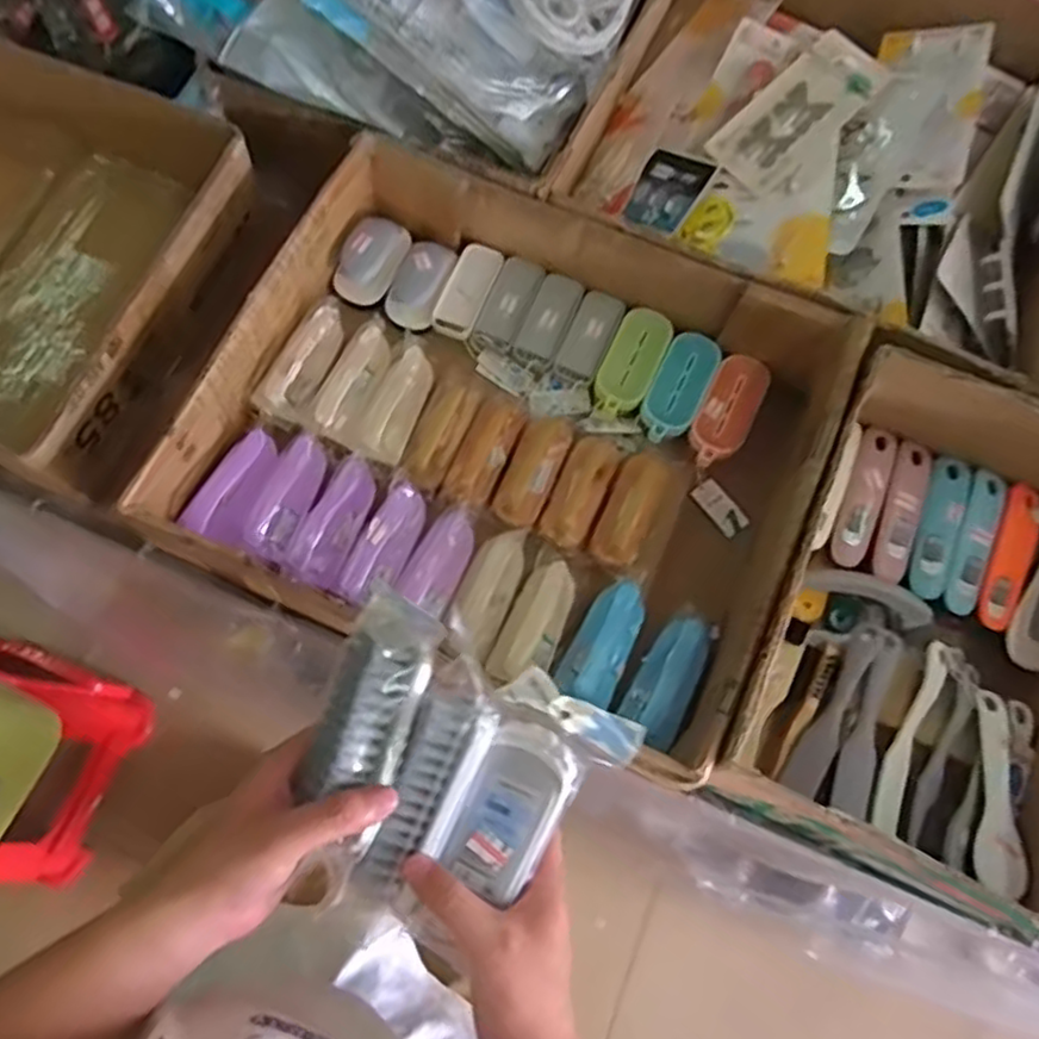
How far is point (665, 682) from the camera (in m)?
0.740
